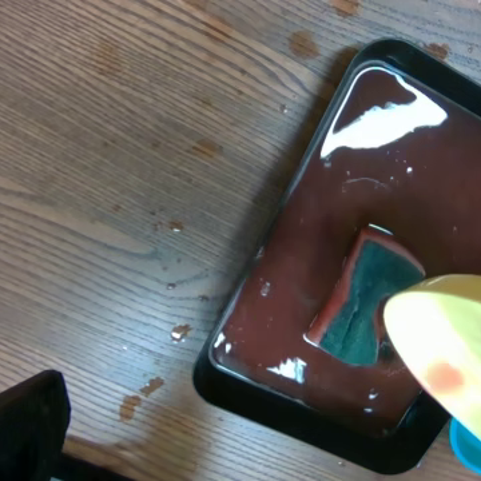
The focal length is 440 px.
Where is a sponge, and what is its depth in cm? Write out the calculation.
Pixel: (382, 271)
Endpoints: (335, 355), (397, 243)
Size in the image = sqrt((397 - 335)^2 + (355 - 243)^2) = 128 px
Real size: about 9.2 cm
Depth = focal length * real size / size in the image = 440 * 9.2 / 128 = 31.6 cm
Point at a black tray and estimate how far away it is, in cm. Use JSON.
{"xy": [389, 454], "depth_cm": 35.0}
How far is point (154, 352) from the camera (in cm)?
34.2
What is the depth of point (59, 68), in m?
0.287
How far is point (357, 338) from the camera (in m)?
0.311
